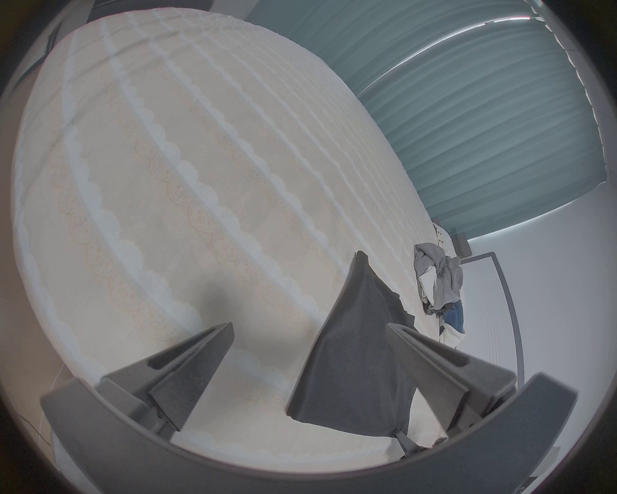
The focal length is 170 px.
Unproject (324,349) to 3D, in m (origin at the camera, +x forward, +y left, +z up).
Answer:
(0.151, -0.016, -0.102)

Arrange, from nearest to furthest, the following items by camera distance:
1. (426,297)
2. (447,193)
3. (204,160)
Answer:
1. (204,160)
2. (426,297)
3. (447,193)

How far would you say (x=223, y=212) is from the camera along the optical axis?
0.134 m

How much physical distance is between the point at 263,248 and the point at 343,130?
1.360 feet

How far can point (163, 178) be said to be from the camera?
10.3 centimetres

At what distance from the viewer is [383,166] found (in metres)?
0.549

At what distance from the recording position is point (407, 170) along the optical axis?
1.282 meters

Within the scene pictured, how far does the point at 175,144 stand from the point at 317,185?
0.588 ft

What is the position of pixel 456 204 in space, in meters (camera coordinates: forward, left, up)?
(1.213, -1.391, 0.404)

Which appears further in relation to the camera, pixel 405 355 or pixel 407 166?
pixel 407 166

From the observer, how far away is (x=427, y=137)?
1022 mm

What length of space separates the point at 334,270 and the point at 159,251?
0.181 m

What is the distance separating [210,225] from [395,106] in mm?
1615

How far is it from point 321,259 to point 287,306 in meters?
0.071

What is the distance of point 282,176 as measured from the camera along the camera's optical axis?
192 millimetres

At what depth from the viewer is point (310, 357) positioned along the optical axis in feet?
0.475

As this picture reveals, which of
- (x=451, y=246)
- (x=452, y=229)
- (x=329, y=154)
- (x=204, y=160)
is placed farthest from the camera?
(x=452, y=229)

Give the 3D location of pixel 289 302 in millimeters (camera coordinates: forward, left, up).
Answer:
(153, 18, -53)

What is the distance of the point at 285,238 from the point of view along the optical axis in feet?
0.560

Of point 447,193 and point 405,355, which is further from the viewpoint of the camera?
point 447,193

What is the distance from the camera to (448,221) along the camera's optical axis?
53.67 inches

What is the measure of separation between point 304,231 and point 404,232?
409 mm

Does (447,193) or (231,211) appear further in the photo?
(447,193)
